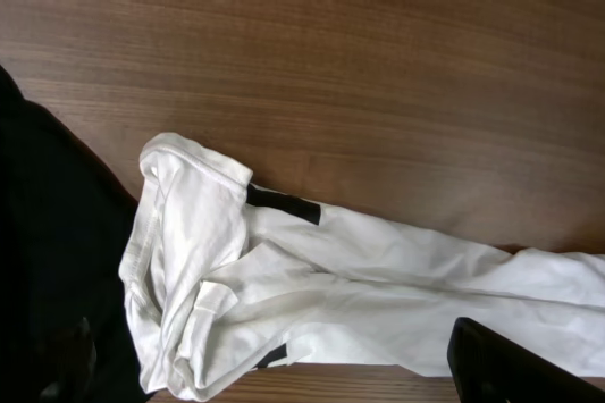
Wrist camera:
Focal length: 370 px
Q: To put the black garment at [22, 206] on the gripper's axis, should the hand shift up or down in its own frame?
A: down
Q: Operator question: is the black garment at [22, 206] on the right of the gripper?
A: no
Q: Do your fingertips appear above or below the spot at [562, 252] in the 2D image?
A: below
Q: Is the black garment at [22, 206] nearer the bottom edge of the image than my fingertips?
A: no
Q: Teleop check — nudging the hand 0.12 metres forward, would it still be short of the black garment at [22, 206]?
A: yes
